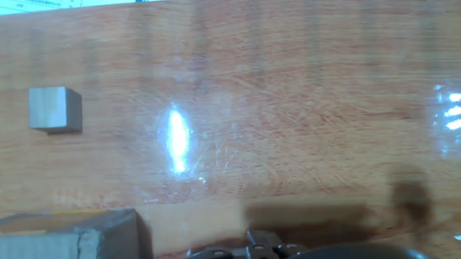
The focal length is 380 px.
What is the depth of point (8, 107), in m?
0.314
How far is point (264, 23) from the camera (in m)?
0.309
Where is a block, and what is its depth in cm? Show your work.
Position in the image: (55, 102)
Edge pixels: (30, 111), (81, 109)
Span in the image = √((81 - 30)² + (111 - 109)²) = 51 px
True span ≈ 3.8 cm
Distance from the camera = focal length · true span / span in the image = 380 · 3.8 / 51 = 28.3 cm
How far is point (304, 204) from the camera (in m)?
0.299
